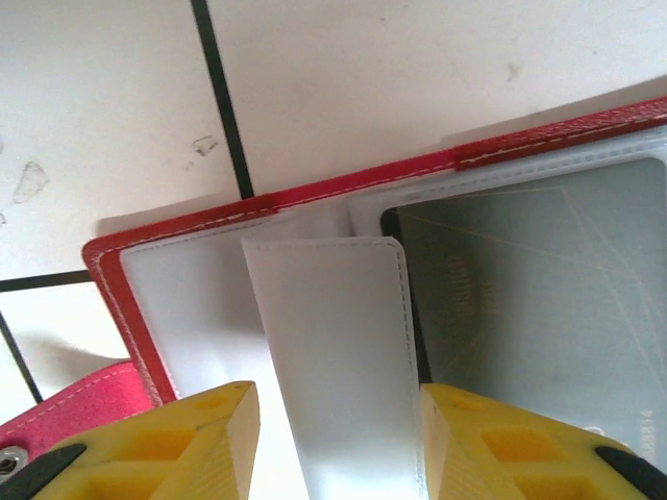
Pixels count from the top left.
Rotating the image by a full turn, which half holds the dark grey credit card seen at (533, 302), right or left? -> Right
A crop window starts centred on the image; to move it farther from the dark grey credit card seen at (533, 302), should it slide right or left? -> Left
